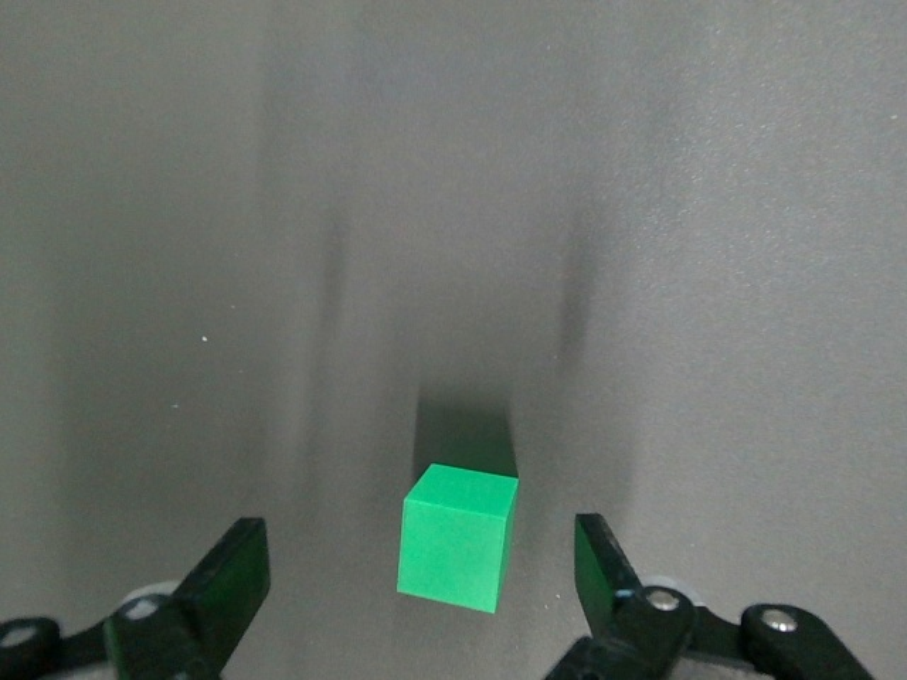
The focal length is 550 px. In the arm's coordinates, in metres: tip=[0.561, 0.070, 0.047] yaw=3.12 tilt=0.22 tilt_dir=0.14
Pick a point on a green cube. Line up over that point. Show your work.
Green cube: at (457, 539)
Spot straight below the gripper: (437, 529)
Error right in the picture ≈ 0.006 m
Error up in the picture ≈ -0.003 m
Picture right, in the arm's axes = (cos(yaw), sin(yaw)) = (cos(3.12), sin(3.12)) = (-1.000, 0.022)
Picture up, in the arm's axes = (-sin(yaw), cos(yaw)) = (-0.022, -1.000)
Move = error right × picture right + error up × picture up = 0.006 × (-1.000, 0.022) + (-0.003) × (-0.022, -1.000) = (-0.006, 0.003) m
Target = tip + move = (0.561, 0.070) + (-0.006, 0.003) = (0.555, 0.073) m
Length of the move = √((-0.006)² + 0.003²) = 0.007 m
Already lined up (within 0.02 m)? 0.007 < 0.02, so yes
